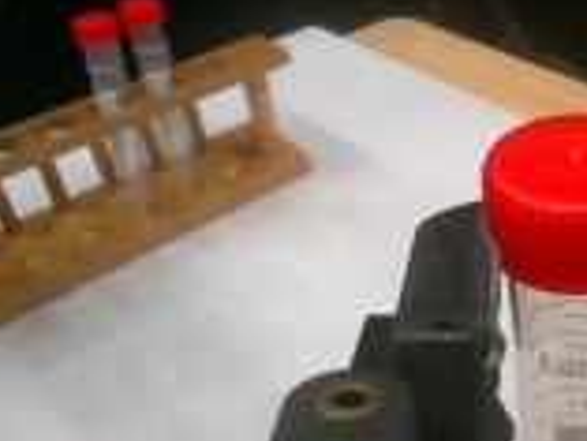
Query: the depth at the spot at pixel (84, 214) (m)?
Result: 0.517 metres
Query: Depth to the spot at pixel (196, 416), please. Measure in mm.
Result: 390 millimetres
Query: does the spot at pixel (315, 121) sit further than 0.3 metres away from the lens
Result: yes
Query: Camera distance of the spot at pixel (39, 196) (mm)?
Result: 560 millimetres
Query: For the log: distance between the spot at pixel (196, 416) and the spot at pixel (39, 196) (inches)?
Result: 9.0 inches
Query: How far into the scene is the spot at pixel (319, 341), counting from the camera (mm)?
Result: 412 millimetres
